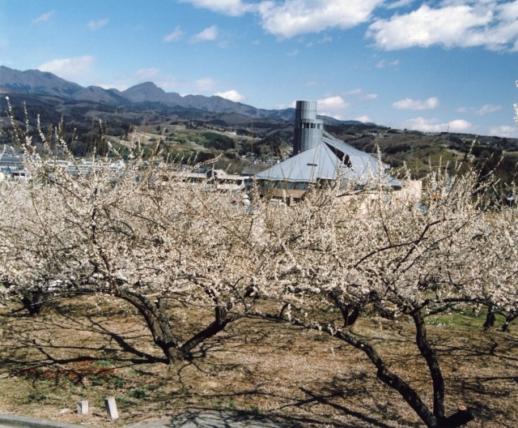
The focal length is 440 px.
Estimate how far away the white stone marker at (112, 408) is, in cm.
631.2
